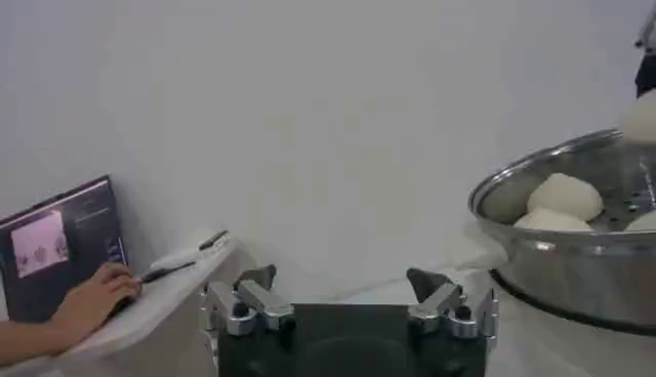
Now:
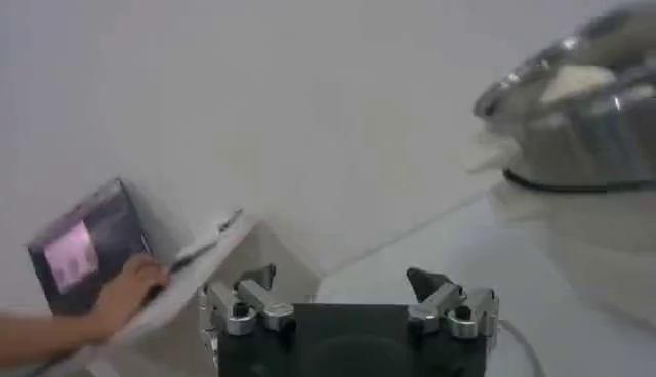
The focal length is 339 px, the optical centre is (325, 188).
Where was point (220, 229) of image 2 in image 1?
[201, 247]
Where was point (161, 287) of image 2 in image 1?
[131, 300]
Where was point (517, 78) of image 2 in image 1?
[510, 174]
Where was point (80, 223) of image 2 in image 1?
[56, 212]
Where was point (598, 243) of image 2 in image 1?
[561, 353]
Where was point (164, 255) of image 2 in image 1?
[137, 260]
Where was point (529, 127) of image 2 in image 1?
[517, 242]
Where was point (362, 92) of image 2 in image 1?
[364, 142]
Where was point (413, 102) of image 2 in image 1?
[411, 161]
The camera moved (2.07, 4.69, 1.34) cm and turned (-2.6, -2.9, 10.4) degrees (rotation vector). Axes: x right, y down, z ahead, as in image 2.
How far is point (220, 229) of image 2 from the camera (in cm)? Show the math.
Match in image 1: (201, 247)
Lens distortion: small
Corrected for the turn = (201, 247) rotated by (2.6, 2.9, -10.4) degrees = (232, 250)
Parallax in y = 250 − 229 = 21 px
Pixels from centre = 250 − 188 = 62 px
Depth = (focal length × move down − pixels from centre × move ahead) ÷ parallax = (339 × 4.69 − 62 × 1.34) ÷ 21 = (1589.91 − 83.08) ÷ 21 = 1506.83 ÷ 21 = 71.8 cm
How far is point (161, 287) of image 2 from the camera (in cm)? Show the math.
Match in image 1: (131, 300)
Lens distortion: small
Corrected for the turn = (131, 300) rotated by (2.6, 2.9, -10.4) degrees = (177, 311)
Parallax in y = 311 − 287 = 24 px
Pixels from centre = 311 − 188 = 123 px
Depth = (focal length × move down − pixels from centre × move ahead) ÷ parallax = (339 × 4.69 − 123 × 1.34) ÷ 24 = (1589.91 − 164.82) ÷ 24 = 1425.09 ÷ 24 = 59.4 cm
